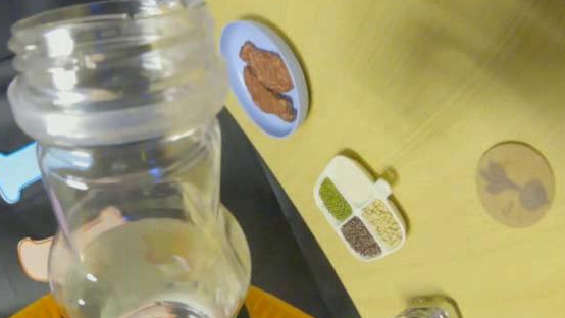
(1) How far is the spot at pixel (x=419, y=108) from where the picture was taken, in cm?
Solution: I'd say 29.8 centimeters.
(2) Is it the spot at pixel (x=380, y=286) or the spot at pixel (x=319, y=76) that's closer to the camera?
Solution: Going with the spot at pixel (x=319, y=76).
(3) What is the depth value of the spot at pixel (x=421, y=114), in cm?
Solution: Depth: 29.9 centimeters.
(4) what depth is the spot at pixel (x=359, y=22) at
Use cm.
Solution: It's about 30.4 centimeters away.
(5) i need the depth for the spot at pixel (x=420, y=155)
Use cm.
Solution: It's about 32.1 centimeters away.
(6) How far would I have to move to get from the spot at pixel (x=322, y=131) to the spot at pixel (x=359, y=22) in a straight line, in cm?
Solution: Around 18.1 centimeters, point to point.
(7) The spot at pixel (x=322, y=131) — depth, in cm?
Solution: Maybe 44.5 centimeters.
